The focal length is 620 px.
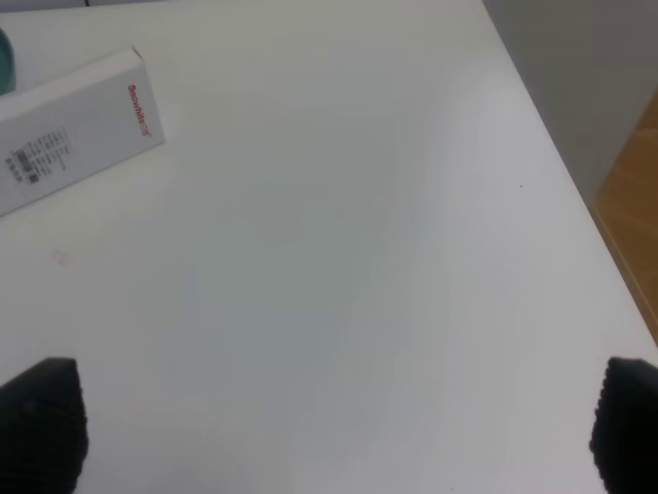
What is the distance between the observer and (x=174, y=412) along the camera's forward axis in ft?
1.219

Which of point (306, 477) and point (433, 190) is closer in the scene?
point (306, 477)

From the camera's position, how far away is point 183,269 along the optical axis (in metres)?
0.433

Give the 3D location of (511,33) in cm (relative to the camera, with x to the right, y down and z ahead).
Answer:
(24.6, -28.9, 83.3)

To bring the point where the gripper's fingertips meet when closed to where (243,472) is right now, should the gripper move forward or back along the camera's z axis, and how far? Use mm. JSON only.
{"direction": "forward", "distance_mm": 232}

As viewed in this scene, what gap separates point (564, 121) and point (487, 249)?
0.637 metres

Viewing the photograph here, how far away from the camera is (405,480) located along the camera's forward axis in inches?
13.78

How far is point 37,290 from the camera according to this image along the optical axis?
1.384 feet

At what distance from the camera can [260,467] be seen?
13.90 inches

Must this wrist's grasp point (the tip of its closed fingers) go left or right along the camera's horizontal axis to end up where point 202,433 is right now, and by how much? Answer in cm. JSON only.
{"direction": "left", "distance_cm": 7.8}

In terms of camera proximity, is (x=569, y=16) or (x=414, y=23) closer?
(x=414, y=23)

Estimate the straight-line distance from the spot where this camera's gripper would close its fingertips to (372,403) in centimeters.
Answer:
26.5

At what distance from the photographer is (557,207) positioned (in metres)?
0.469

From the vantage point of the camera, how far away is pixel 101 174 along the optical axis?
0.485 m

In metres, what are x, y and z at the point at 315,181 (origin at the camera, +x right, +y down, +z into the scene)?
(-0.009, -0.054, 0.484)

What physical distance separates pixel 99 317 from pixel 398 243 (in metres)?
0.211

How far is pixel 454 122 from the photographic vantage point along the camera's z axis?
20.64 inches

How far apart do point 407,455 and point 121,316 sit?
0.203 metres

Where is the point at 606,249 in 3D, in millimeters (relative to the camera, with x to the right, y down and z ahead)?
(200, -1, 447)

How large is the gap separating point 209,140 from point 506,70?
275mm

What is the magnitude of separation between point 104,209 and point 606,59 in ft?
2.448

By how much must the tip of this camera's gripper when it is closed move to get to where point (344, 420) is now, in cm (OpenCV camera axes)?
(0.6, 7.0, 25.0)

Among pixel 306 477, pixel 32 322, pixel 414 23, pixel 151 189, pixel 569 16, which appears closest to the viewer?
pixel 306 477

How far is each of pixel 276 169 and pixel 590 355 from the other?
26.3 centimetres

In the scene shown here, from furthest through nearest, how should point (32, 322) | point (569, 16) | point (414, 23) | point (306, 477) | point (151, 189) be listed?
point (569, 16), point (414, 23), point (151, 189), point (32, 322), point (306, 477)

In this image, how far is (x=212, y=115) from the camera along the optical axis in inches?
20.79

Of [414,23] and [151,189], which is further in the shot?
[414,23]
